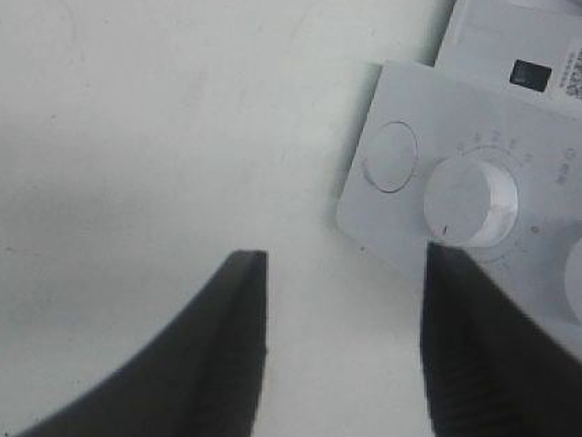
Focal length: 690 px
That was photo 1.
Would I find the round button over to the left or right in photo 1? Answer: right
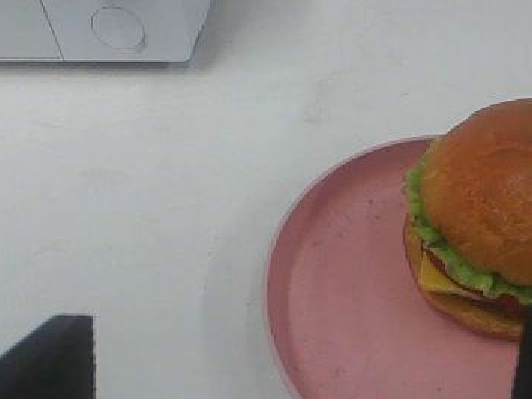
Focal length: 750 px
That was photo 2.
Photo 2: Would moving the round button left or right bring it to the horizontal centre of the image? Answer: right
